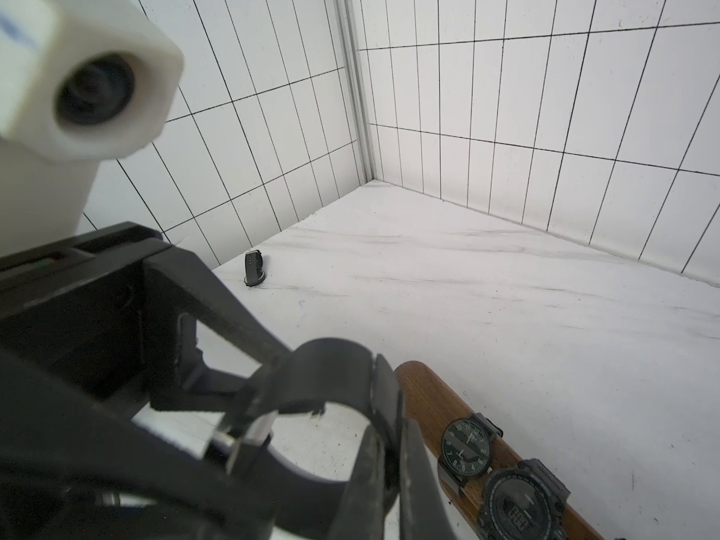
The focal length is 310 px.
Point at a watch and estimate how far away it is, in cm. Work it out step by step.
Pixel: (525, 493)
Edge pixels: (483, 499), (566, 499)
Span in the image = 566 - 483 = 83 px
True span: about 5.6 cm
Depth = focal length * true span / span in the image = 310 * 5.6 / 83 = 20.9 cm
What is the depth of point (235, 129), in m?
0.656
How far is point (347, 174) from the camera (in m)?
0.890
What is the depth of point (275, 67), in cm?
66.6
